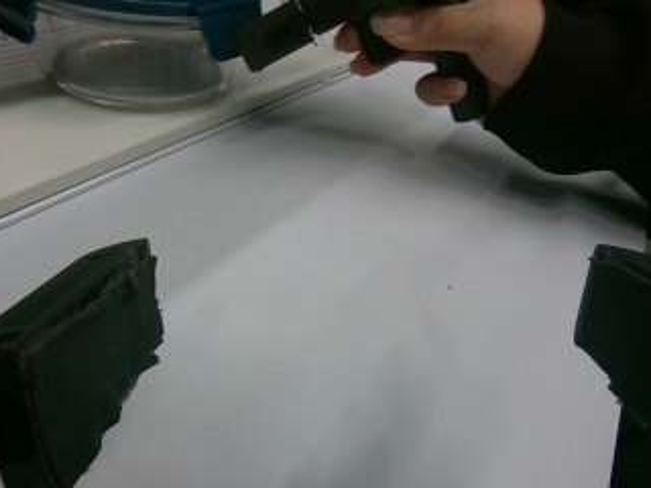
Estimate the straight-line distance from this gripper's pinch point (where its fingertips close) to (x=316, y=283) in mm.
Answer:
104

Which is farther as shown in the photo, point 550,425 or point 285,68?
point 285,68

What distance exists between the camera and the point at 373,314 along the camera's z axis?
21.0 cm

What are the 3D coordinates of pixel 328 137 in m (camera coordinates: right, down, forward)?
(0.002, -0.078, 0.322)

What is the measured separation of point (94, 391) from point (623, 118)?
290mm

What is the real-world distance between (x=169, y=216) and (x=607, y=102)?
0.250 m

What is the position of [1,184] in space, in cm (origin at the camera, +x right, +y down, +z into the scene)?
(-15.2, -2.8, 20.6)

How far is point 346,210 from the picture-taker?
0.863 ft

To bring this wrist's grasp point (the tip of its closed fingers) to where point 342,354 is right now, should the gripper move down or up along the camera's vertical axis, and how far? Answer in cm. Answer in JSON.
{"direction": "down", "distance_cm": 4.0}

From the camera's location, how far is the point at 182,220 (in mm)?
231

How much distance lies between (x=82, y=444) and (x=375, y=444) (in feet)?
0.399

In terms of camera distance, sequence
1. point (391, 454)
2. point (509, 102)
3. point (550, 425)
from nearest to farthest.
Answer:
point (391, 454) → point (550, 425) → point (509, 102)

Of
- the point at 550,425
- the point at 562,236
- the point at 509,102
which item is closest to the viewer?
the point at 550,425

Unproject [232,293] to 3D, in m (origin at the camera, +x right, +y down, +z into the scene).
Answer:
(-0.042, 0.023, 0.203)

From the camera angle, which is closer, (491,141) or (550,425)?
(550,425)

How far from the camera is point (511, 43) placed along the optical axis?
23.8cm

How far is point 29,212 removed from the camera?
0.211 metres

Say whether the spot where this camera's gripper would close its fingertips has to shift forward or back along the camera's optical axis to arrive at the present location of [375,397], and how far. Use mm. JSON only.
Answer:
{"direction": "forward", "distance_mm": 64}

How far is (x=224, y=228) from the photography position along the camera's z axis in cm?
23.3

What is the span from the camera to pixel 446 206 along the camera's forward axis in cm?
28.6

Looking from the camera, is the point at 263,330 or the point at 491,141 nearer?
the point at 263,330

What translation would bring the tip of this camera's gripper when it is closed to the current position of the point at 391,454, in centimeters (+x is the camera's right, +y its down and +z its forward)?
(1.5, 7.0, 4.8)

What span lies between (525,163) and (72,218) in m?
0.320

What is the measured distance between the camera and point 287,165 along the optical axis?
0.936 feet

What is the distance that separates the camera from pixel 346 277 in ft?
0.733

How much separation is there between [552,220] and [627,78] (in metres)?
0.095

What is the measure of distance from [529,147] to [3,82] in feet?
1.068
